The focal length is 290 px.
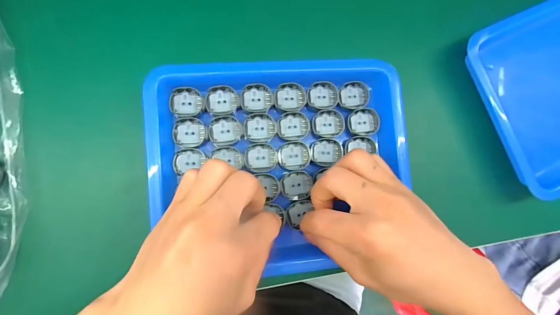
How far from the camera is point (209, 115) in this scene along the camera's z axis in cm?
25.2

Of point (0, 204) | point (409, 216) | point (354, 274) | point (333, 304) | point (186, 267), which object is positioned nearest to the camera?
point (186, 267)

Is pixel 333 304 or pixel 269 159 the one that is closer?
pixel 269 159

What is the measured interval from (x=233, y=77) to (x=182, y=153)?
7.9 centimetres

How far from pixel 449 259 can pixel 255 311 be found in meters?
0.246

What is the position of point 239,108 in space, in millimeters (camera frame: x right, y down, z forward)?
(-35, -43, 255)

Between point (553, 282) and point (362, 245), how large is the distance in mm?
527

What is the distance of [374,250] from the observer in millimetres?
184

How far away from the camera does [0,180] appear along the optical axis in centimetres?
23.1

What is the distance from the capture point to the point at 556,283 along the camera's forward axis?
487 mm

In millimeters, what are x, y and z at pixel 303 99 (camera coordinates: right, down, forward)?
(21, -52, 263)

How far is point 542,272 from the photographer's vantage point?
1.628 ft

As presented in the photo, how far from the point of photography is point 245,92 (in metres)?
0.256

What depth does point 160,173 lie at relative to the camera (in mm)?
232

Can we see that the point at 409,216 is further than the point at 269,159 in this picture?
No

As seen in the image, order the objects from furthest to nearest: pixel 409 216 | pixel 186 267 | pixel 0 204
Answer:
pixel 0 204
pixel 409 216
pixel 186 267

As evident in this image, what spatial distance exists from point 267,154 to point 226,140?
0.124 ft

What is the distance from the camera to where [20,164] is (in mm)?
233

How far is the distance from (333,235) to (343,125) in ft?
0.363

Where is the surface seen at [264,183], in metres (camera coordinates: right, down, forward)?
(-0.013, 0.023, 0.256)

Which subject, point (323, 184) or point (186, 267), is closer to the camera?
point (186, 267)

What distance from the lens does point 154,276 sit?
0.168m
